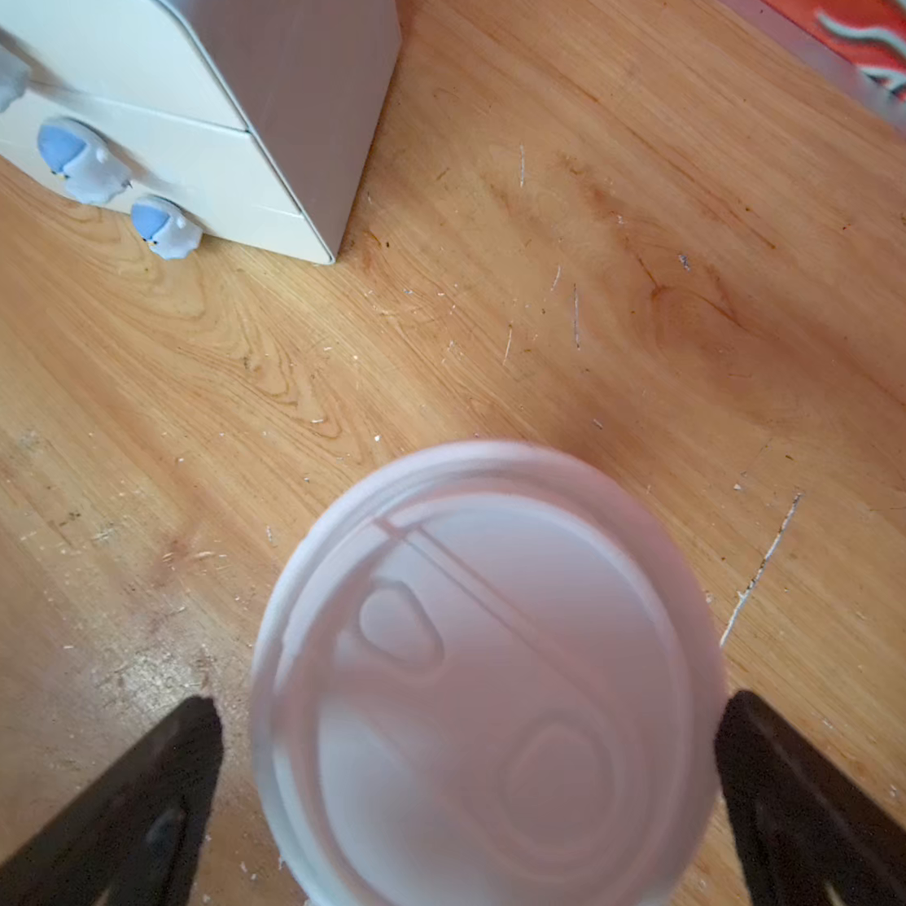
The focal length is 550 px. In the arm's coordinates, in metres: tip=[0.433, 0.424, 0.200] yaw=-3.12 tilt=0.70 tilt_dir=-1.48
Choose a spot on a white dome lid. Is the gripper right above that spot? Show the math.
White dome lid: at (488, 671)
Going straight down, the gripper lands at: (473, 725)
Error right in the image ≈ 0.002 m
Error up in the image ≈ 0.009 m
Image right, in the arm's axes = (cos(yaw), sin(yaw)) = (cos(-3.12), sin(-3.12)) = (-1.000, -0.022)
Image up, in the arm's axes = (-sin(yaw), cos(yaw)) = (0.022, -1.000)
Move = error right · image right + error up · image up = 0.002 · (-1.000, -0.022) + 0.009 · (0.022, -1.000) = (-0.002, -0.009) m
Goal = tip + move = (0.433, 0.424) + (-0.002, -0.009) = (0.431, 0.415) m
Length of the move = √((-0.002)² + (-0.009)²) = 0.009 m
Lined up (within 0.02 m)? 0.009 < 0.02, so yes
